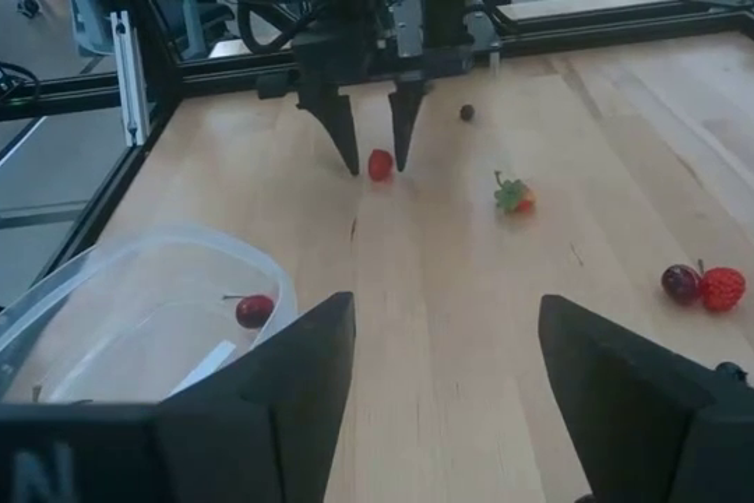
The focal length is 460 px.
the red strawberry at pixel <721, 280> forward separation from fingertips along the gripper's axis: 0.16m
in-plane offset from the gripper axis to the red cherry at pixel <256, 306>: 0.11m left, 0.08m down
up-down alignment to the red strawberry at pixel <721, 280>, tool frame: 0.06m down
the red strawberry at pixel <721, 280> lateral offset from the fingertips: 0.18m right
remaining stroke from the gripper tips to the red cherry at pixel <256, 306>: 0.17m
